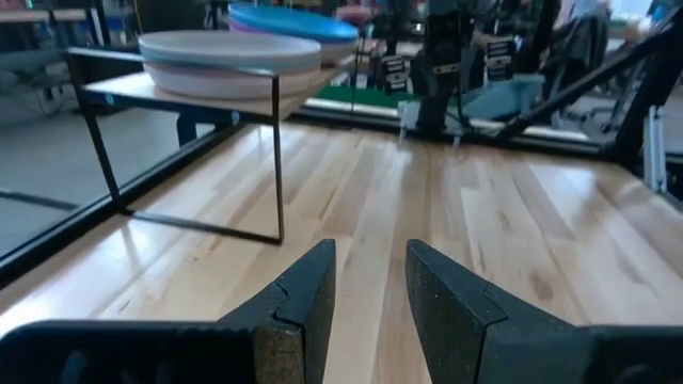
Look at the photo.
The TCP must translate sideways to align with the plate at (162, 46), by 17 cm left.
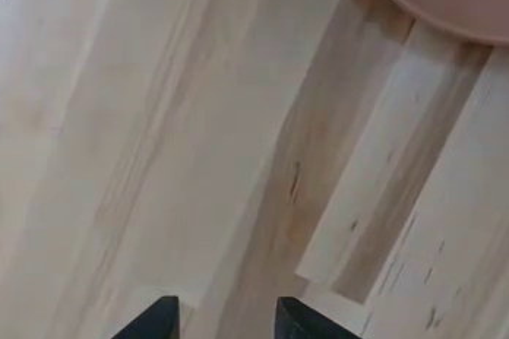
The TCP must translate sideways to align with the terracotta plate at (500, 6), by 16 cm right.
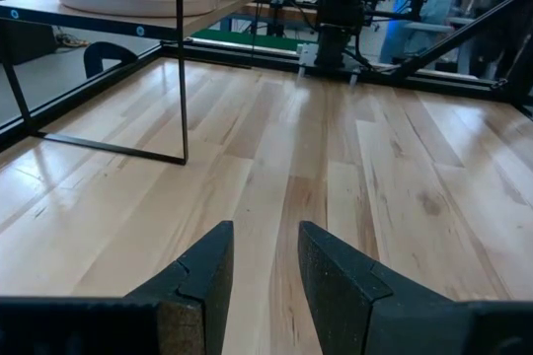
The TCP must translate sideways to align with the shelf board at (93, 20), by 14 cm left.
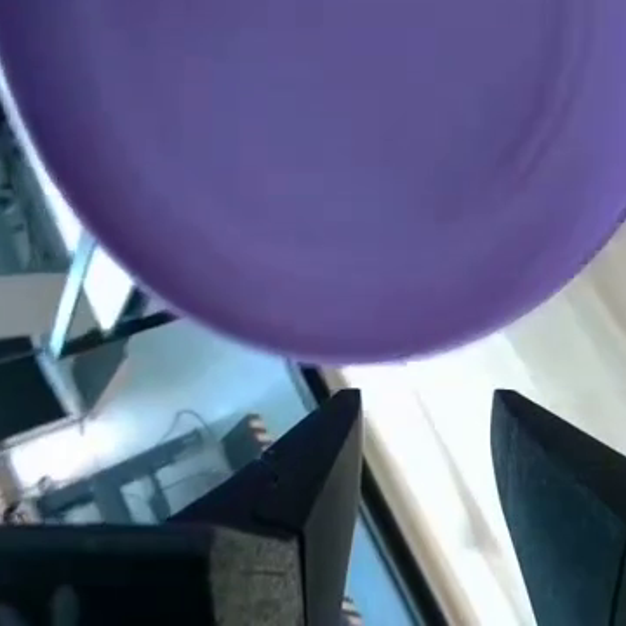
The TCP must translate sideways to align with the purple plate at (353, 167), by 2 cm left.
